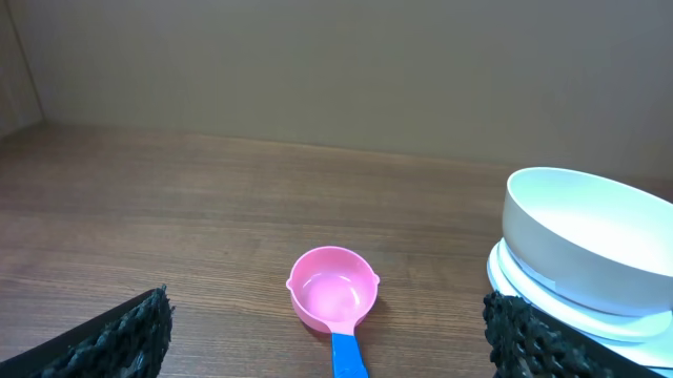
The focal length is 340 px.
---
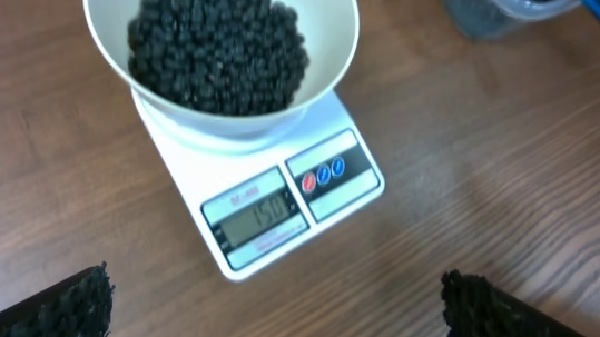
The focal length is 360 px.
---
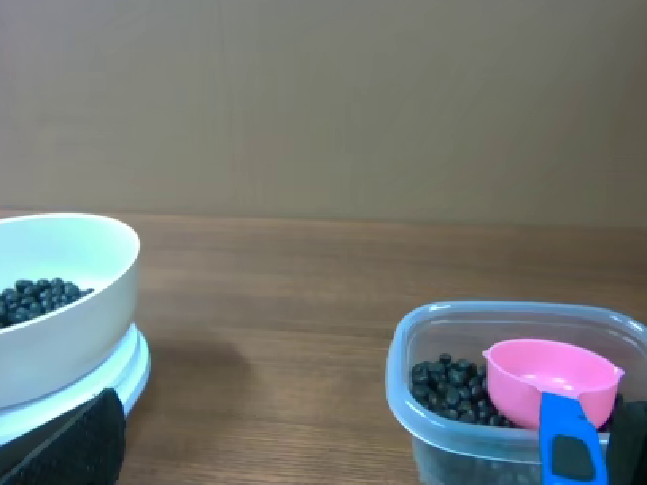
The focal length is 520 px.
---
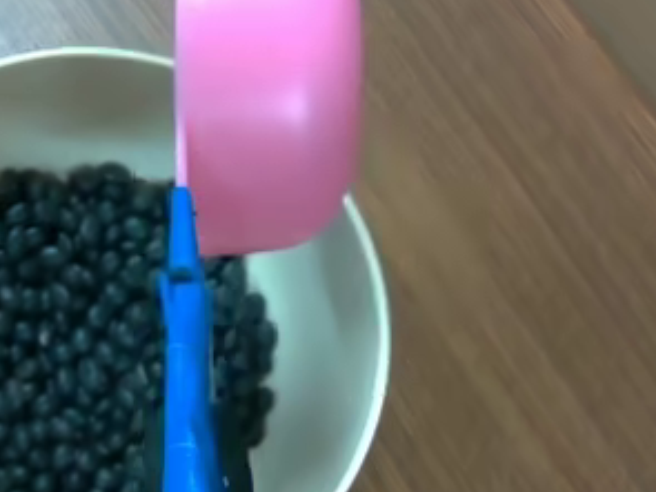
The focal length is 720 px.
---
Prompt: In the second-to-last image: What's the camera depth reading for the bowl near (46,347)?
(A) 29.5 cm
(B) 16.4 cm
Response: A

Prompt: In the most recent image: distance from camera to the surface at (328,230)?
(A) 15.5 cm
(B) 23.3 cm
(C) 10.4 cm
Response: B

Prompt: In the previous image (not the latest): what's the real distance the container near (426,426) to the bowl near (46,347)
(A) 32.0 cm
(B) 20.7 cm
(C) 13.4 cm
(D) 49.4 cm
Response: B

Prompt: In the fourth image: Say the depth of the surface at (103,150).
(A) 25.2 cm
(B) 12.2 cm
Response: A

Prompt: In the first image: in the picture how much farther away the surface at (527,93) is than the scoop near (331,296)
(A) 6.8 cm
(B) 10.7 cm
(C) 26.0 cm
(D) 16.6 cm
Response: C

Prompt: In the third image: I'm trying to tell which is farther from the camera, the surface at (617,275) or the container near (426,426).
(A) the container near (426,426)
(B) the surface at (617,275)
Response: B

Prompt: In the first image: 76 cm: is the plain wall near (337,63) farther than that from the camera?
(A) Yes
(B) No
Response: B

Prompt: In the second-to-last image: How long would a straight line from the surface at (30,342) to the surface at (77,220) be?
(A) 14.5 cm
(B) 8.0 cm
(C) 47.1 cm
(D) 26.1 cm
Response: A

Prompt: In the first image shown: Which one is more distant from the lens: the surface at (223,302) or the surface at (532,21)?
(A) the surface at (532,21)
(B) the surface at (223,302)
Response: A

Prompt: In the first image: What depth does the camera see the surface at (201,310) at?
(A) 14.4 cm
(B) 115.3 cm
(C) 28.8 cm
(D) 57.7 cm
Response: C

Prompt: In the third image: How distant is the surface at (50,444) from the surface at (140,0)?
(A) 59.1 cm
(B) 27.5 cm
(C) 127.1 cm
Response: A

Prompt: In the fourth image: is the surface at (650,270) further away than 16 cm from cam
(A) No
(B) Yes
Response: B

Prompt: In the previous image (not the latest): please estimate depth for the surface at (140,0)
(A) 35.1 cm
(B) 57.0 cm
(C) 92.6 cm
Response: B

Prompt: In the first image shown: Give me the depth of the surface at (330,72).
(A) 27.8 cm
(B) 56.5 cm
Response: B

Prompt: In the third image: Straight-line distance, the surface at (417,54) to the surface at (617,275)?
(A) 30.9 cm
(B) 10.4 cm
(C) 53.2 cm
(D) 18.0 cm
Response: A

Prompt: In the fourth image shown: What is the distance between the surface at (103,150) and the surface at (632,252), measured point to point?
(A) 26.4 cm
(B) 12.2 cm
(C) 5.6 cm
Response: A

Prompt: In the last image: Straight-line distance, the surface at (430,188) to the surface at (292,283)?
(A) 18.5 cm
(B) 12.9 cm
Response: B

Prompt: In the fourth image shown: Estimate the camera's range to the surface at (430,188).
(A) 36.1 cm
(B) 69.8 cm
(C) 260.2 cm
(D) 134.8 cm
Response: A

